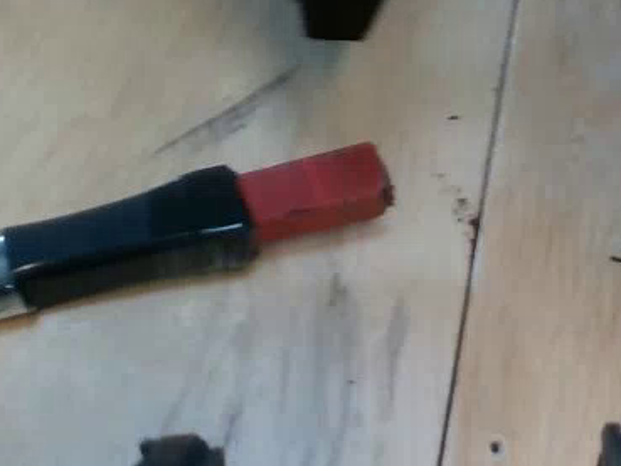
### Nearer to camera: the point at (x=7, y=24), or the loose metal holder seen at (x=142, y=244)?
loose metal holder seen at (x=142, y=244)

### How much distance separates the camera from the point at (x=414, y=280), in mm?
340

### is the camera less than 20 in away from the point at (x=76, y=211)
yes

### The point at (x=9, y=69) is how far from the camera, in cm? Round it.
38

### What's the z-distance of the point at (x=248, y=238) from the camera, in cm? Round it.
32

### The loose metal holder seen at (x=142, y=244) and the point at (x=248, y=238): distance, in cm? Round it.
3

